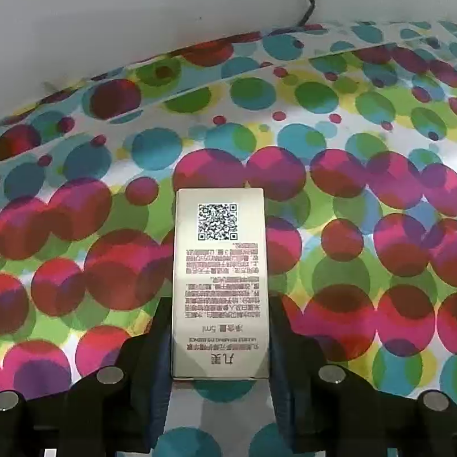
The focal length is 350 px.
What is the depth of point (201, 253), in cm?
10.7
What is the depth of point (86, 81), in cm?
18.2
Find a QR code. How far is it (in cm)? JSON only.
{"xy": [217, 219], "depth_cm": 11.1}
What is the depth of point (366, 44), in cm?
19.8
